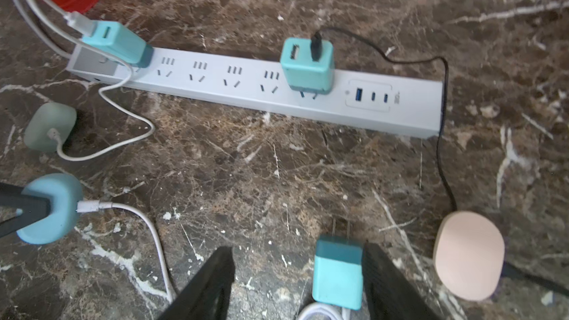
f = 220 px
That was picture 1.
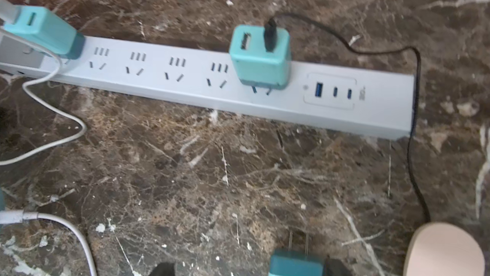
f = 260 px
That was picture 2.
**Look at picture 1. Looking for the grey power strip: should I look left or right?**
Right.

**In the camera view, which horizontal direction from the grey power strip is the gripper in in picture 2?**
Left.

